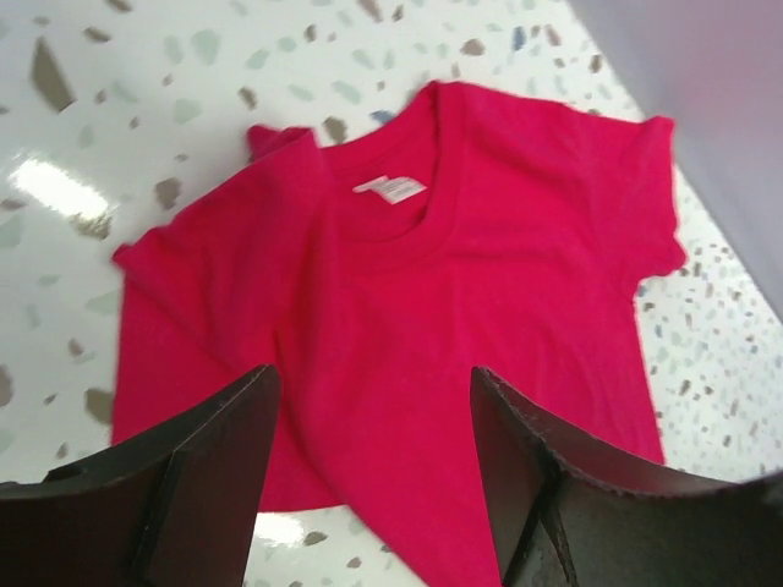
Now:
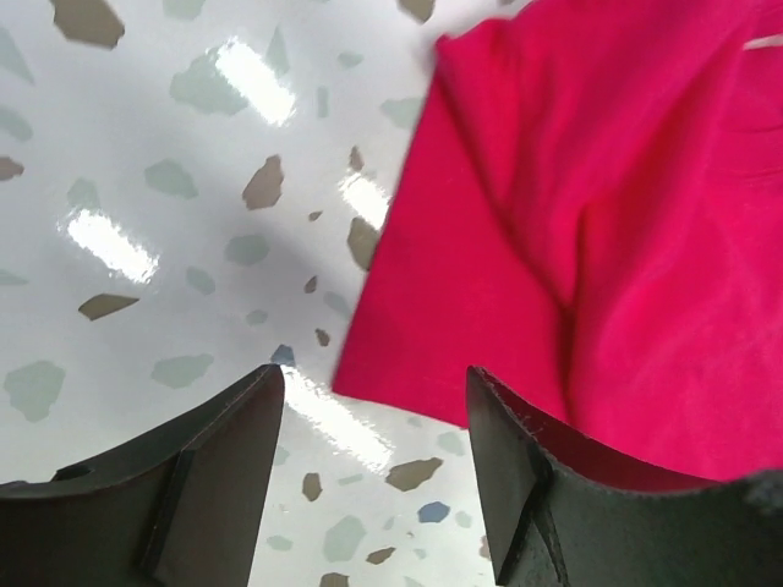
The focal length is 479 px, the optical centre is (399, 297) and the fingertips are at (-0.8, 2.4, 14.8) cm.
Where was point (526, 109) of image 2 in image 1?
[201, 281]
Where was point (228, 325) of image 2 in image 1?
out of view
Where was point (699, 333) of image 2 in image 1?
[397, 385]
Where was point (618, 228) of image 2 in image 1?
[299, 337]
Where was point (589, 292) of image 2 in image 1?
[293, 385]
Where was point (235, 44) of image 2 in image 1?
out of view
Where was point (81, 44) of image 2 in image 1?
out of view
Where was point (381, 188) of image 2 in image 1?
[103, 362]
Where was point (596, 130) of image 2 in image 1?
[253, 283]
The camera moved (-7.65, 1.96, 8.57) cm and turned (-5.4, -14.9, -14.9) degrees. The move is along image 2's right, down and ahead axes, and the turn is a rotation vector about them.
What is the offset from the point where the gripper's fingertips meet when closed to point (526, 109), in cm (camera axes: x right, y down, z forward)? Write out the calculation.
Same point in image 1: (201, 281)
Lens distortion: small
Corrected for the turn = (201, 281) rotated by (5.4, 14.9, 14.9) degrees = (348, 206)
Disparity in x = 348 − 526 = -178 px
Pixels from centre = 348 − 399 = -51 px
Depth = (focal length × move right − pixels from centre × move ahead) ÷ disparity = (479 × (-7.65) − (-51) × 8.57) ÷ (-178) = (-3664.35 − (-437.07)) ÷ (-178) = -3227.28 ÷ (-178) = 18.1 cm
Right of the camera = (x − centre x) × depth ÷ focal length = (526 − 399) × 18.1 ÷ 479 = 4.8 cm
Down from the camera = (y − centre y) × depth ÷ focal length = (109 − 297) × 18.1 ÷ 479 = -7.1 cm
From the fingertips = (right, down, depth) − fingertips = (4.8, -7.1, 18.1) − (-0.8, 2.4, 14.8) = (5.6, -9.5, 3.3) cm
Is that point where the fingertips would close? no
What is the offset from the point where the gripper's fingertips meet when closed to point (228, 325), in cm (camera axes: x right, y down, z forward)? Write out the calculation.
Same point in image 1: out of view, so can't triangulate
Estimated depth ≈ 17.7 cm
Right of the camera = (x − centre x) × depth ÷ focal length = (228 − 399) × 17.7 ÷ 479 = -6.3 cm
Down from the camera = (y − centre y) × depth ÷ focal length = (325 − 297) × 17.7 ÷ 479 = 1.0 cm
From the fingertips = (right, down, depth) − fingertips = (-6.3, 1.0, 17.7) − (-0.8, 2.4, 14.8) = (-5.5, -1.4, 2.9) cm
Is that point where the fingertips would close? no
